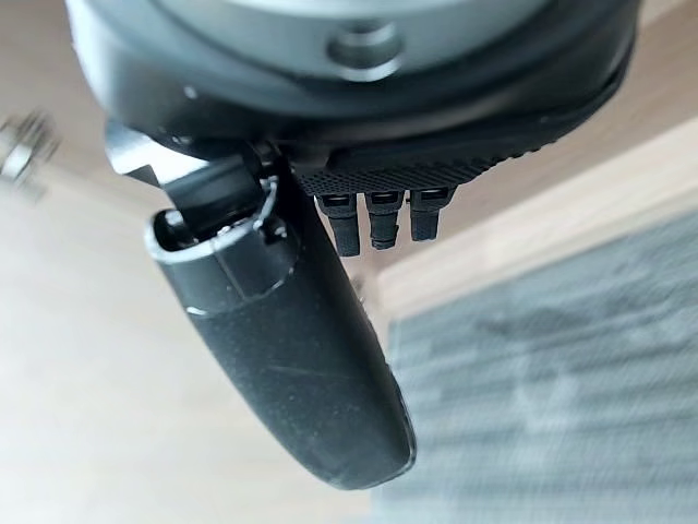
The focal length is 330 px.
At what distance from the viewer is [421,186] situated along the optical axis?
0.083 m

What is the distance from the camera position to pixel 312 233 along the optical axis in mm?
69

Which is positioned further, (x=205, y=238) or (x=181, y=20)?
(x=205, y=238)

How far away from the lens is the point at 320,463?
0.293 feet

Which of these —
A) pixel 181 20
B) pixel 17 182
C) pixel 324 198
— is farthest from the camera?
pixel 17 182

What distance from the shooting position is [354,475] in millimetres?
92

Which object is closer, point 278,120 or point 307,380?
point 278,120

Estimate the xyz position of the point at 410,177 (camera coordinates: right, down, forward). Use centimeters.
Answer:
(1.5, -2.2, 7.8)

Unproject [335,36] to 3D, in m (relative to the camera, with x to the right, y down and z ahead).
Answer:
(-0.002, -0.031, 0.043)

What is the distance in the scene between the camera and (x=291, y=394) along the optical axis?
76 mm

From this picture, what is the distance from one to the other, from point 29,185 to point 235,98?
1.510ft

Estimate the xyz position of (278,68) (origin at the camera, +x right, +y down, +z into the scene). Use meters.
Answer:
(-0.009, -0.028, 0.045)

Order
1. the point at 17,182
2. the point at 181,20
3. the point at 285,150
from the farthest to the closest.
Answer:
the point at 17,182
the point at 285,150
the point at 181,20

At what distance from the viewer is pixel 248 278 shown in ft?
0.203

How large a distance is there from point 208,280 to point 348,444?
57mm

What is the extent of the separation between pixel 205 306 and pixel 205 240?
13mm

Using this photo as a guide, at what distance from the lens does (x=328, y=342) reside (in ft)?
0.238

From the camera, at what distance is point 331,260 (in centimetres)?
7.3

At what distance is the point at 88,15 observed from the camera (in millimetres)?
41

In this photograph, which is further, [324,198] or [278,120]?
[324,198]

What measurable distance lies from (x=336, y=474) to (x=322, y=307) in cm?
5.4

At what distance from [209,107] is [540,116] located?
2.06 inches
